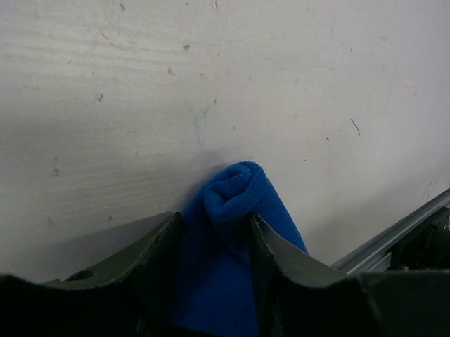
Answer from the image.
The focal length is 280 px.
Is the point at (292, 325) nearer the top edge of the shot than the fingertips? No.
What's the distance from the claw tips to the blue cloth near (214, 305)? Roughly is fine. That's about 2 inches.
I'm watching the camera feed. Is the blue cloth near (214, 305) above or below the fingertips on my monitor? The blue cloth near (214, 305) appears below the fingertips in the photo.
